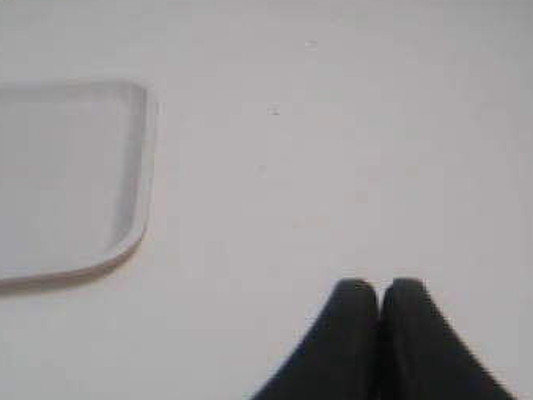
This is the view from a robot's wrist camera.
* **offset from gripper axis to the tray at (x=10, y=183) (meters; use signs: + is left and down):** (+0.203, +0.096)
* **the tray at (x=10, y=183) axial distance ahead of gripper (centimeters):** 31.6
